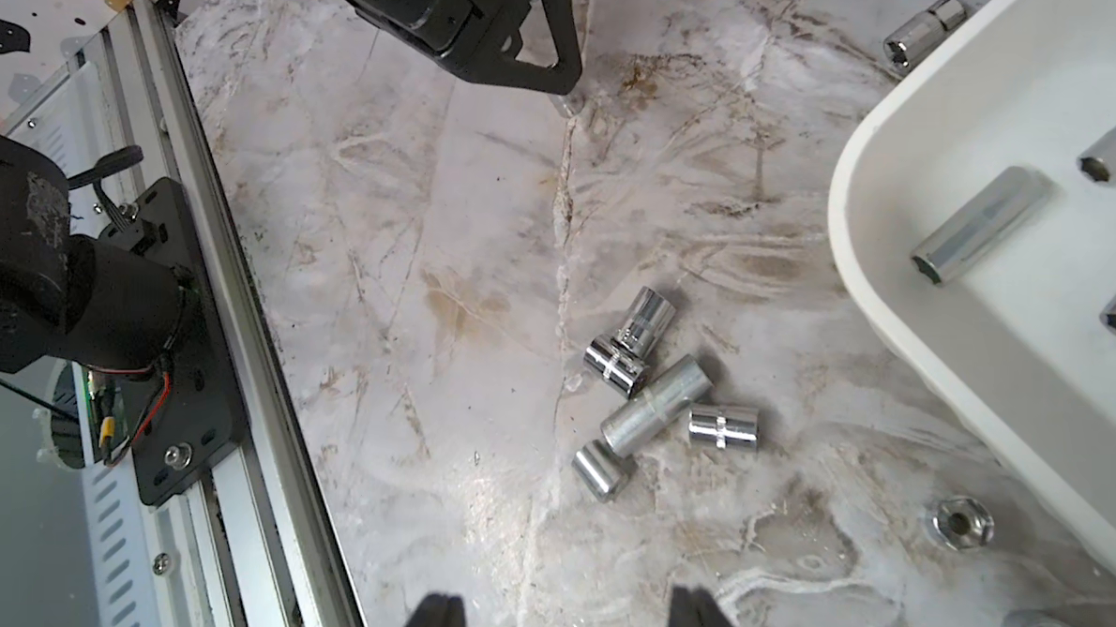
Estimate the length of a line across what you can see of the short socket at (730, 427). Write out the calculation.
Actual size ≈ 2.6 cm
Endpoints: (688, 426), (758, 428)
Apparent size = √((758 - 688)² + (428 - 426)²) = 70 px
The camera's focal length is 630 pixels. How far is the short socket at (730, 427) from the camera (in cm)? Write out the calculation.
Distance from the camera = focal length × actual size / apparent size = 630 × 2.6 / 70 = 23.4 cm
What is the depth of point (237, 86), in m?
0.45
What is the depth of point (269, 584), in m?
0.31
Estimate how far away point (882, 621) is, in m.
0.22
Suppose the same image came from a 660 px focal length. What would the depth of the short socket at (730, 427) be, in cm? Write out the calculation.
Distance from the camera = focal length × actual size / apparent size = 660 × 2.6 / 70 = 24.5 cm
